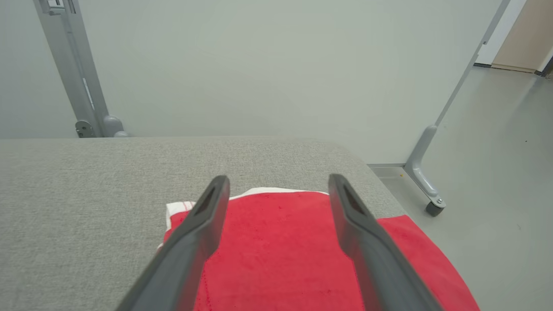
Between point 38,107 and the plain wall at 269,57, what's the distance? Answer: 517 millimetres.
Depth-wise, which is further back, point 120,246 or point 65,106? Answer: Point 65,106.
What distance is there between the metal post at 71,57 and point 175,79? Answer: 202 millimetres.
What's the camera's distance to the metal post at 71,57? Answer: 470 millimetres.
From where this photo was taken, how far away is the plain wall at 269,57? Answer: 539 millimetres.
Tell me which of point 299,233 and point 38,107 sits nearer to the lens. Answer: Point 299,233.
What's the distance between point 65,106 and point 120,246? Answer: 505 millimetres.
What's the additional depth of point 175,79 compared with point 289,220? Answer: 307 millimetres.
